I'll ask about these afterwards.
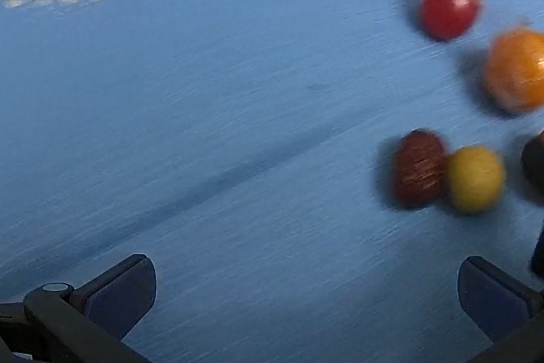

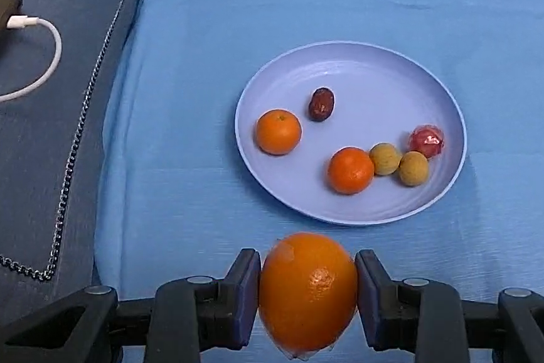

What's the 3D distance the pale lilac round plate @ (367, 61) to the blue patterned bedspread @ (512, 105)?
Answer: 158 millimeters
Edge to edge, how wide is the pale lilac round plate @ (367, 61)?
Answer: 204 millimeters
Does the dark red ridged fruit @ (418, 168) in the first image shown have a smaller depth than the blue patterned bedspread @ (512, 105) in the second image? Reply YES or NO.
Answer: YES
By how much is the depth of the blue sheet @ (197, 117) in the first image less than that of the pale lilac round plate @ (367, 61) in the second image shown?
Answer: 279 millimeters
